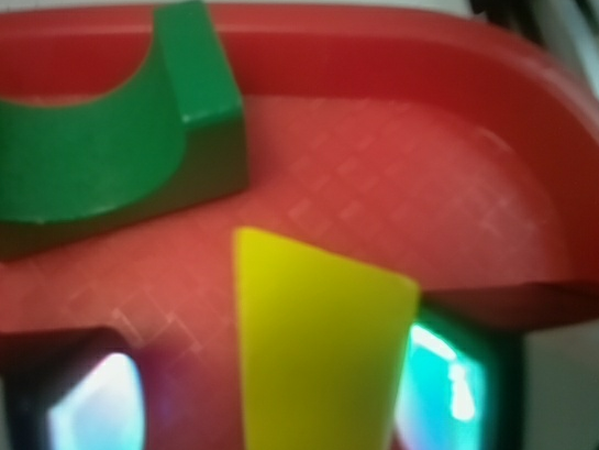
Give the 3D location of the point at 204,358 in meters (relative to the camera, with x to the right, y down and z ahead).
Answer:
(-0.020, 0.028, 0.074)

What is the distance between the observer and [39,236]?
0.228 feet

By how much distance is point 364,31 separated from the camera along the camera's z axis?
0.087 metres

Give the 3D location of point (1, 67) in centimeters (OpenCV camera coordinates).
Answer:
(-8.1, -4.3, 8.6)

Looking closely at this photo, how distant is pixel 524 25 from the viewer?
117 millimetres

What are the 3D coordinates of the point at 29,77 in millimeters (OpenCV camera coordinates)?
(-74, -41, 89)

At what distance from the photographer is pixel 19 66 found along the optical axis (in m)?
0.087

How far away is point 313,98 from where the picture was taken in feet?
0.322

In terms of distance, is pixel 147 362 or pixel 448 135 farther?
pixel 448 135

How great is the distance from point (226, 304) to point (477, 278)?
0.057 m

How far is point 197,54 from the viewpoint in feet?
0.198

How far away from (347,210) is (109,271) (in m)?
0.057

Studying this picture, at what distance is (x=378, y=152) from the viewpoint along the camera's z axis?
94 millimetres

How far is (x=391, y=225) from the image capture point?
8.7 cm

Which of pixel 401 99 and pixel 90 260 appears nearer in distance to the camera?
pixel 90 260

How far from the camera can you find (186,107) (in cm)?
5.7

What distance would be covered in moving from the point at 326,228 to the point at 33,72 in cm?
9.0

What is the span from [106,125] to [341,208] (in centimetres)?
5.7

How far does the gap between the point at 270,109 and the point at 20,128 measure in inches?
2.32
